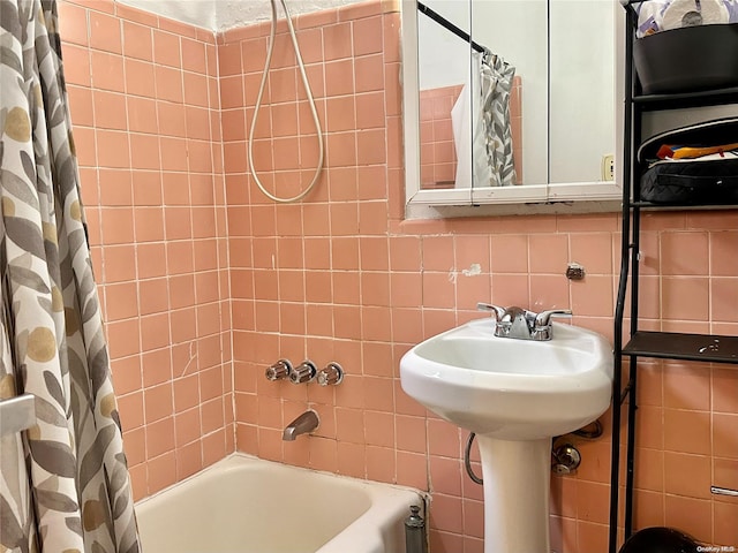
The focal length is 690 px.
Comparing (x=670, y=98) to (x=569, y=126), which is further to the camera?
(x=569, y=126)

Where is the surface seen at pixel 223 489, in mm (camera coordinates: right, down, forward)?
(-424, 618, 1995)

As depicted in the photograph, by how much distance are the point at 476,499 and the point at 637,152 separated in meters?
0.93

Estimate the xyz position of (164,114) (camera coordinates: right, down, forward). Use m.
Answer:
(-0.55, -0.44, 1.86)

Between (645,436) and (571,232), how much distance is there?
488mm

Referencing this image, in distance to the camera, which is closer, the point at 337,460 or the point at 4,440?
the point at 4,440

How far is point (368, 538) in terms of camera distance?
5.10 ft

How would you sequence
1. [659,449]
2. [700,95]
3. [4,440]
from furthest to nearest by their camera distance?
[659,449], [700,95], [4,440]

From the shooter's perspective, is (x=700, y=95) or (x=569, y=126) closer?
(x=700, y=95)

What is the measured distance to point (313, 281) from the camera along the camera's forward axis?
6.33ft

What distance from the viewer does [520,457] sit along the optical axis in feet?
4.88

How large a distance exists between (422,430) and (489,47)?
0.98 meters

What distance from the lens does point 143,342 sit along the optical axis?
5.94 ft

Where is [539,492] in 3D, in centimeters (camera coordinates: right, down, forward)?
(37, 48, 151)

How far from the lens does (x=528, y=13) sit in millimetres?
1580

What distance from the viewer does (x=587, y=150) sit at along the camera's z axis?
1532 millimetres

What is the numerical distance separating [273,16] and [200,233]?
64 cm

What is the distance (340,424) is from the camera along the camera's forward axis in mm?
1924

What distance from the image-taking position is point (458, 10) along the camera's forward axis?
1678mm

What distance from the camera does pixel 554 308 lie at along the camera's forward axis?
162 centimetres

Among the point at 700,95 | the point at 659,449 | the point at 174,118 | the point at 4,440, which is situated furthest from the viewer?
the point at 174,118

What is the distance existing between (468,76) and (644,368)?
0.80 m

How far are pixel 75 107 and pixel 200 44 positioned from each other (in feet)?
1.59
